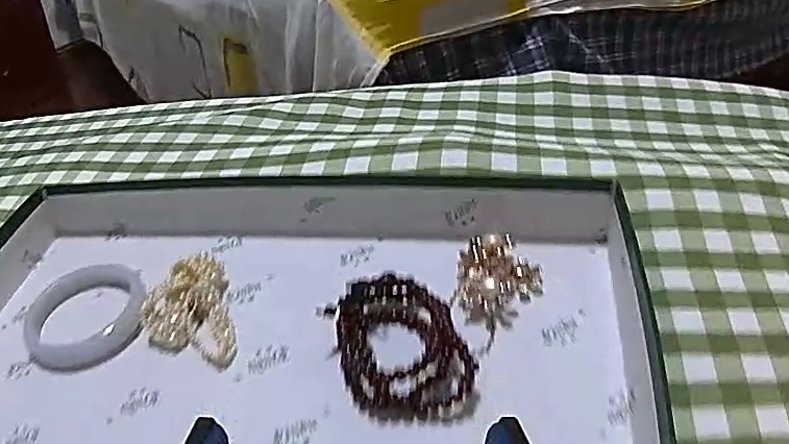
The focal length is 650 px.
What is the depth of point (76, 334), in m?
0.31
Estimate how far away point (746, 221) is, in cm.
30.7
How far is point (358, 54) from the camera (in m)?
0.54
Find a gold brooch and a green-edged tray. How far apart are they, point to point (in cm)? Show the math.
Gold brooch: pixel (494, 276), depth ≈ 27.9 cm
Green-edged tray: pixel (643, 334), depth ≈ 22.9 cm
Gap in the image plane ≈ 5.4 cm
Depth gap = 27.9 - 22.9 = 5.0 cm
Total distance = sqrt(gap in the image plane^2 + depth gap^2) = sqrt(5.4^2 + 5.0^2) = 7.4 cm
